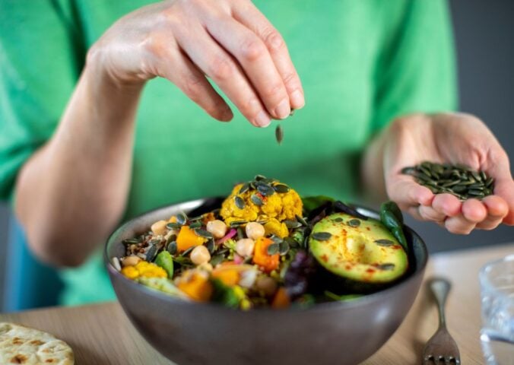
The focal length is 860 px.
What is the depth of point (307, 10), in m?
0.880
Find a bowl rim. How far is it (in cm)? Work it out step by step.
Position in the image: (265, 310)
Edge pixels: (106, 267), (420, 274)
Size in the image = √((420 - 106)² + (274 - 267)²) = 314 px
Real size ≈ 18.4 cm
Depth = focal length · real size / size in the image = 860 · 18.4 / 314 = 50.4 cm
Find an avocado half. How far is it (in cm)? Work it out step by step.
Position in the image: (357, 252)
Edge pixels: (312, 231), (403, 274)
Size in the image = √((403 - 312)² + (274 - 231)²) = 101 px
Real size ≈ 6.5 cm
Depth = focal length · real size / size in the image = 860 · 6.5 / 101 = 55.3 cm
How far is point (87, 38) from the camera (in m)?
0.854
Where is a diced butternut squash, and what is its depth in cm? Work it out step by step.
Position in the image: (197, 287)
Edge pixels: (180, 281), (211, 293)
Size in the image = √((211 - 180)² + (293 - 281)²) = 33 px
Real size ≈ 2.0 cm
Depth = focal length · real size / size in the image = 860 · 2.0 / 33 = 52.1 cm
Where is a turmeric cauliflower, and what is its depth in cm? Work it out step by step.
Position in the image: (262, 207)
Edge pixels: (221, 204), (301, 208)
Size in the image = √((301 - 221)² + (208 - 204)²) = 80 px
Real size ≈ 5.6 cm
Depth = focal length · real size / size in the image = 860 · 5.6 / 80 = 60.2 cm
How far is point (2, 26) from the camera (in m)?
0.804
